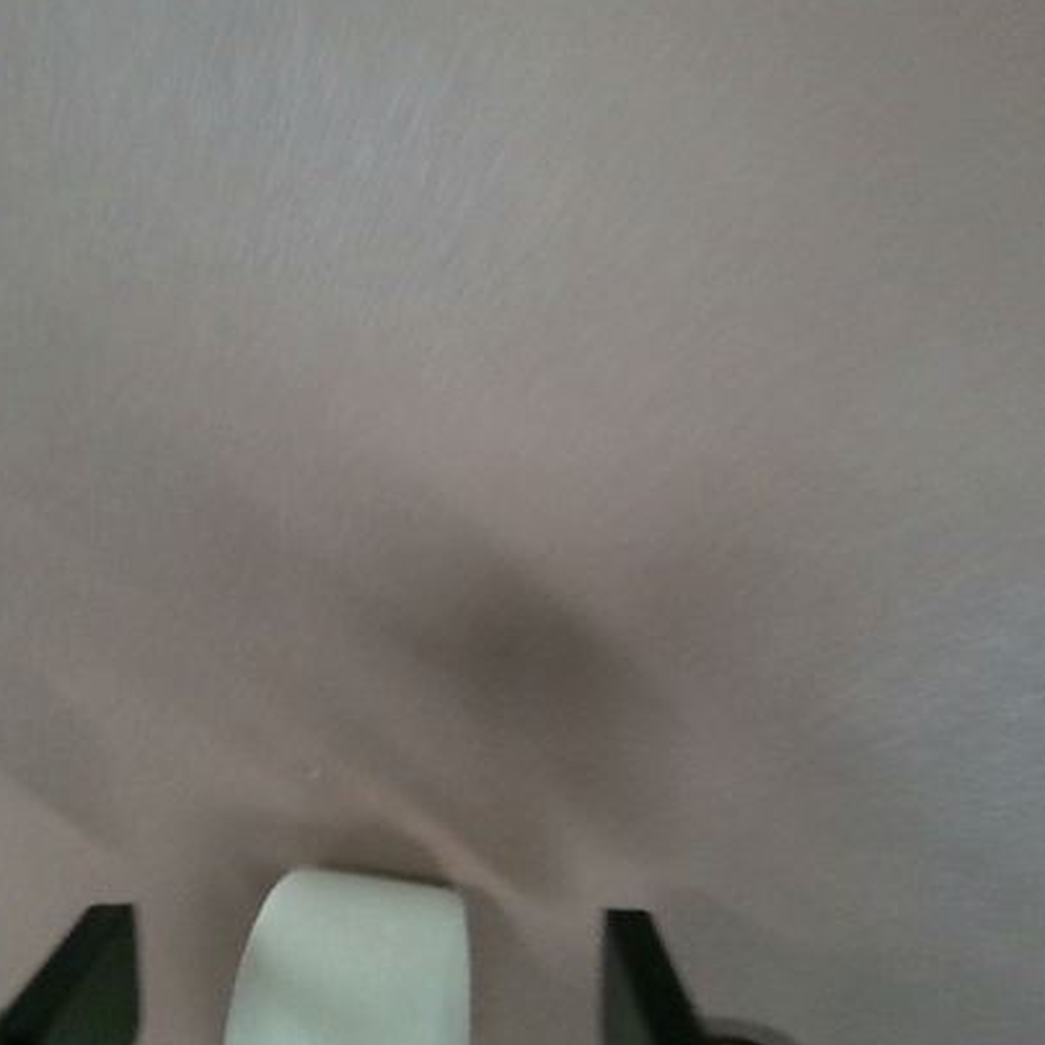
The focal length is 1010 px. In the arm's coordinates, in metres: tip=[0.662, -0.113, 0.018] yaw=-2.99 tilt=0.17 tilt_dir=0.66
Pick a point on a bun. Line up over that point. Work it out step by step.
Bun: pixel (350, 1043)
Spot straight below the gripper: (366, 985)
Offset right in the image ≈ 0.002 m
Offset up in the image ≈ 0.002 m
Image right, in the arm's axes = (cos(yaw), sin(yaw)) = (cos(-2.99), sin(-2.99)) = (-0.989, -0.151)
Image up, in the arm's axes = (-sin(yaw), cos(yaw)) = (0.151, -0.989)
Move = offset right * image right + offset up * image up = 0.002 * (-0.989, -0.151) + 0.002 * (0.151, -0.989) = (-0.002, -0.002) m
New position = tip + move = (0.662, -0.113) + (-0.002, -0.002) = (0.660, -0.115) m
Length of the move = sqrt((-0.002)^2 + (-0.002)^2) = 0.003 m
Already lined up (within 0.02 m)? 0.003 < 0.02, so yes
